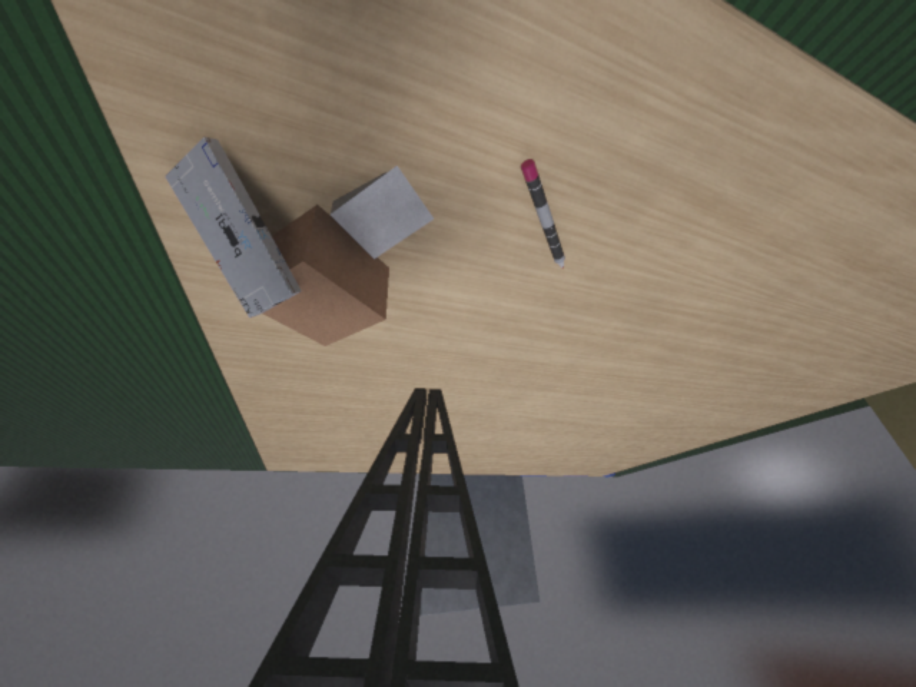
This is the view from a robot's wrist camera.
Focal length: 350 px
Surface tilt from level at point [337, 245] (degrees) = 90
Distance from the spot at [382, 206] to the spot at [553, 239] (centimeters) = 15
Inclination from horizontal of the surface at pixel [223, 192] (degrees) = 43
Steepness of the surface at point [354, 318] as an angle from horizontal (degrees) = 0
